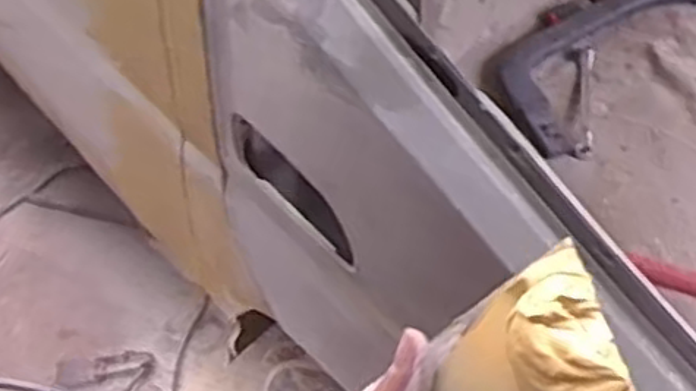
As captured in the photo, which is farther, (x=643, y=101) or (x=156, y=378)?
(x=156, y=378)

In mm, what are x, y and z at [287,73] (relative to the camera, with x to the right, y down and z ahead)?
(-62, -127, 946)

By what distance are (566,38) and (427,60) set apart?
19.26 inches

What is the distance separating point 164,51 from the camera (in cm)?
113.1

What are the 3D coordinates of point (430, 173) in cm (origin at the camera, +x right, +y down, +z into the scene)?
(7.7, -2.1, 82.4)

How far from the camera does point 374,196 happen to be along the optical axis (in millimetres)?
952

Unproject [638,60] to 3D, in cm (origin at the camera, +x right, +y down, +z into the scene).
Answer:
(41.7, -19.5, 123.7)

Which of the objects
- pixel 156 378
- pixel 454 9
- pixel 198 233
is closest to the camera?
pixel 454 9

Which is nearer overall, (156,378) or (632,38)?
(632,38)

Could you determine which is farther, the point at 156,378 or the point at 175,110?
the point at 156,378

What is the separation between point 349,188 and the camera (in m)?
0.986

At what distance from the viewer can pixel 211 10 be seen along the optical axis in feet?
3.274

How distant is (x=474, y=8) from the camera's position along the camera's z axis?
107.0 cm

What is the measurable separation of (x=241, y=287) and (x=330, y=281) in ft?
0.556

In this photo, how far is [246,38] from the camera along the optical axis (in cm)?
97.8

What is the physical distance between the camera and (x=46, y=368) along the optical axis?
2286 mm

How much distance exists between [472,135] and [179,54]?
1.509 feet

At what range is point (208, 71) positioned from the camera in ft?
3.574

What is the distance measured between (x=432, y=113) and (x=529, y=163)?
0.104 meters

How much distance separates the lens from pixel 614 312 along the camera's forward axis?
77.9 cm

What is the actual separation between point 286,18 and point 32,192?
2.001 m

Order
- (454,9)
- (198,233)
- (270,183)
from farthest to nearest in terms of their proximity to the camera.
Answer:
(198,233) > (270,183) > (454,9)

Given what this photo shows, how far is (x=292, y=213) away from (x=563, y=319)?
0.890 metres
